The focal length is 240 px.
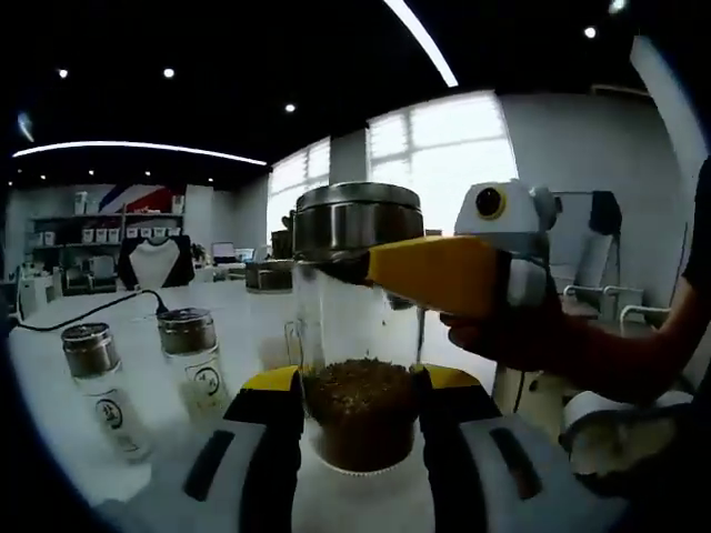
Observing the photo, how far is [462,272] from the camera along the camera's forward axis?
0.064m

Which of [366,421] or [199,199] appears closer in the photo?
[366,421]

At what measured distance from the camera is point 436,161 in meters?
2.242

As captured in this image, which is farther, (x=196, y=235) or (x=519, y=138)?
(x=196, y=235)

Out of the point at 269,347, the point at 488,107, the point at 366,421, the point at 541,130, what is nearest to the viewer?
the point at 366,421

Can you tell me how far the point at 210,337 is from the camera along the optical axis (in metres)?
0.127

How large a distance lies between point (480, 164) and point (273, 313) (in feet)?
7.907

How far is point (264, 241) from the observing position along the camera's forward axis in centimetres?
416.1

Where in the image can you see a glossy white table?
(136,470)

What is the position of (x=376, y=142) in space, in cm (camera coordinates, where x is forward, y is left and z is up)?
(267.7, -15.9, 155.9)

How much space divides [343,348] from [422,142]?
2.722m

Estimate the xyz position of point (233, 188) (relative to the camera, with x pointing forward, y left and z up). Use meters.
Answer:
(4.870, 3.174, 1.892)

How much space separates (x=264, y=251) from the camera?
2.489m

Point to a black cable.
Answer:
(89, 312)

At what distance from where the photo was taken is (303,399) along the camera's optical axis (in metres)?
0.092

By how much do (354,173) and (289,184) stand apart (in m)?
1.470

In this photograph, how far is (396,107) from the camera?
94.91 inches

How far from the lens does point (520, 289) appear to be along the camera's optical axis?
78 millimetres

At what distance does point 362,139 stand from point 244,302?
2790 mm

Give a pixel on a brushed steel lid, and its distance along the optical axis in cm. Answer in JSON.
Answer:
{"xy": [358, 225], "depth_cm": 7.6}
